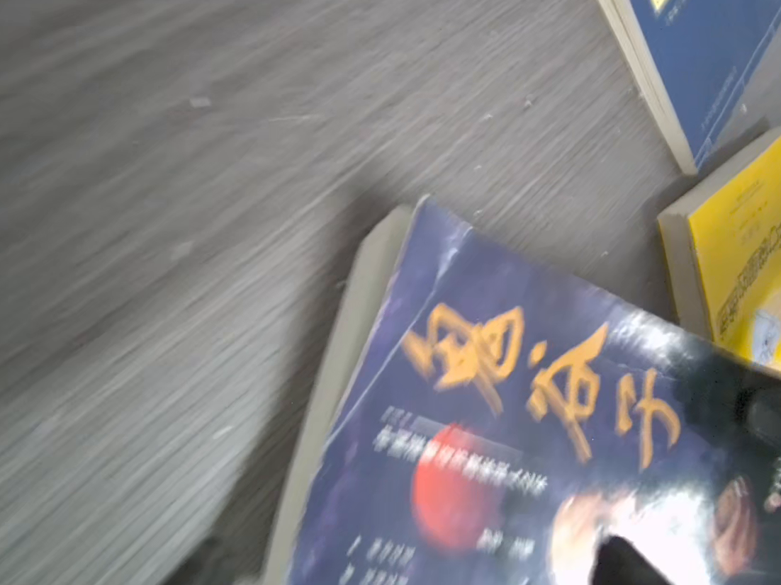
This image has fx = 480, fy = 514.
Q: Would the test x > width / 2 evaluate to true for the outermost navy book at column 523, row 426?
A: Yes
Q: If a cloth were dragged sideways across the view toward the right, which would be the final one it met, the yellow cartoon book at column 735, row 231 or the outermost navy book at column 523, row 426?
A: The yellow cartoon book
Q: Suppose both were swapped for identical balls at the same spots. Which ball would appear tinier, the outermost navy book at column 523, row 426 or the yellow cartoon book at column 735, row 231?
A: The yellow cartoon book
